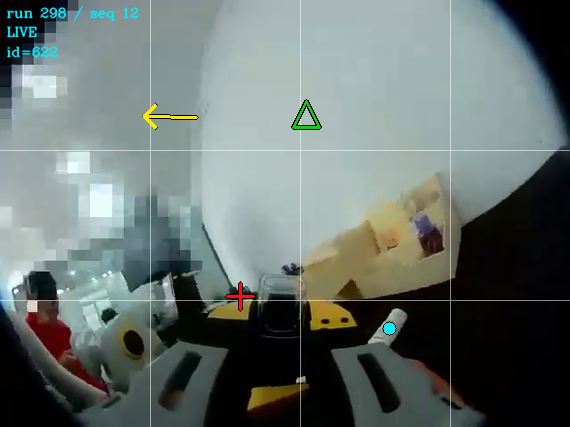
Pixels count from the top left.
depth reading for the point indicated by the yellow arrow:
111.4 cm.
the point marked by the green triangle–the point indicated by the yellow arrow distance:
146.1 cm.
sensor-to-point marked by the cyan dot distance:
18.1 cm.
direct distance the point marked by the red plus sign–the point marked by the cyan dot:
150.7 cm.
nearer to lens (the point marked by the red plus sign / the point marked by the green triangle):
The point marked by the green triangle.
